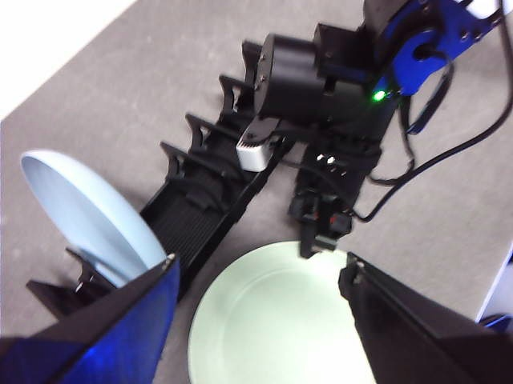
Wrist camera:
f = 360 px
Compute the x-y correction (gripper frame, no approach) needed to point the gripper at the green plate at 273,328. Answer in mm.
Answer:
12 mm to the right and 198 mm down
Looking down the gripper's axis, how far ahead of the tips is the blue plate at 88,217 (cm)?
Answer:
26.3 cm
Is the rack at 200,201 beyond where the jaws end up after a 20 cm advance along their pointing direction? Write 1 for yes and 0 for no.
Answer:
1
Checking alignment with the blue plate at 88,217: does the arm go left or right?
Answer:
Left
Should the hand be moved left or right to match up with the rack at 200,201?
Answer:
Left
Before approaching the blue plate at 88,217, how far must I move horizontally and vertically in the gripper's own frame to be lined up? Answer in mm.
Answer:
197 mm to the left and 99 mm down
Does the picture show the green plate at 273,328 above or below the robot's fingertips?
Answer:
Below
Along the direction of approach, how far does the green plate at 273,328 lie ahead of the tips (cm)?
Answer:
19.6 cm
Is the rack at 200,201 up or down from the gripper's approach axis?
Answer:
Down
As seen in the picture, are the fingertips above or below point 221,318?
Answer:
Above
